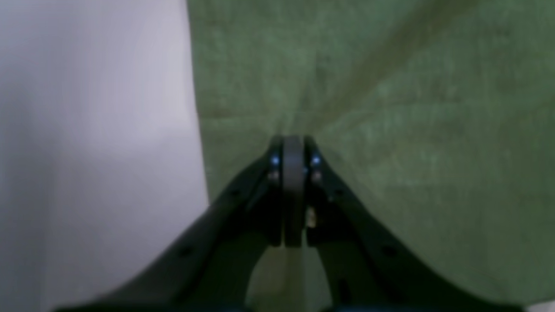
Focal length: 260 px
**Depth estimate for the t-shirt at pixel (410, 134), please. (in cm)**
13.3 centimeters

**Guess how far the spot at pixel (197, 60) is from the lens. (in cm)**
13.0 centimeters

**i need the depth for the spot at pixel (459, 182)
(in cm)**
13.3 centimeters

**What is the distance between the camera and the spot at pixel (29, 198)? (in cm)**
15.4 centimeters

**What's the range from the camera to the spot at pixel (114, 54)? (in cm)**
13.6 centimeters

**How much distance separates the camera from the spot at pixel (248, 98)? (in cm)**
13.6 centimeters

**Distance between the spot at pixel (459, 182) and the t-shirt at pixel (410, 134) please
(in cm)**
3.7 centimeters

